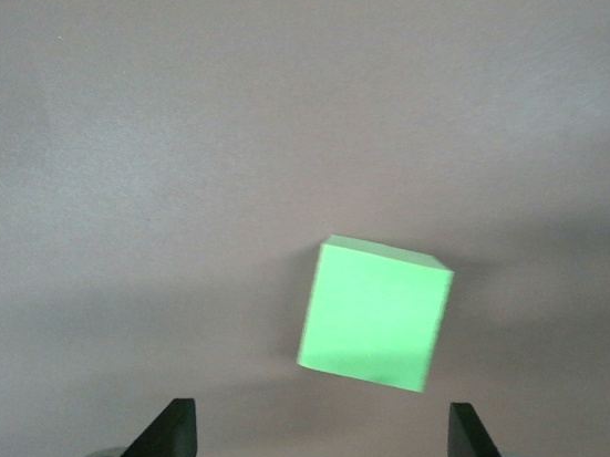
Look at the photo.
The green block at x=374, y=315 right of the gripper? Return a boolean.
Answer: True
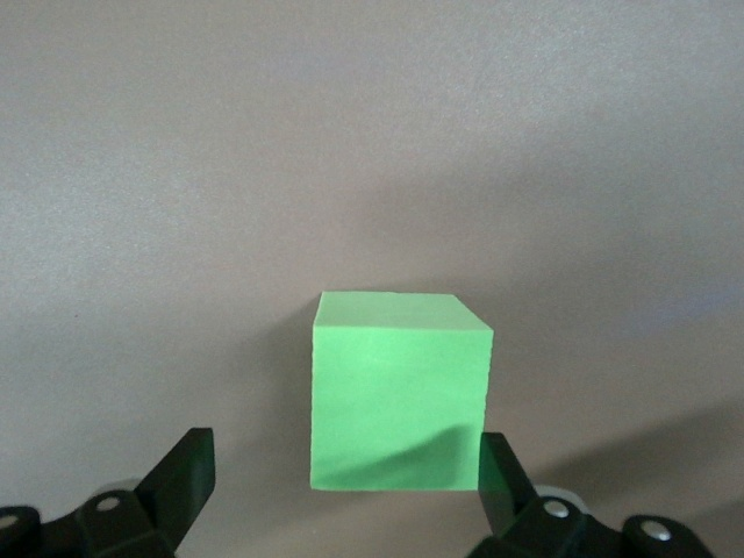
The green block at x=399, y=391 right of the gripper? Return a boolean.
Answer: True
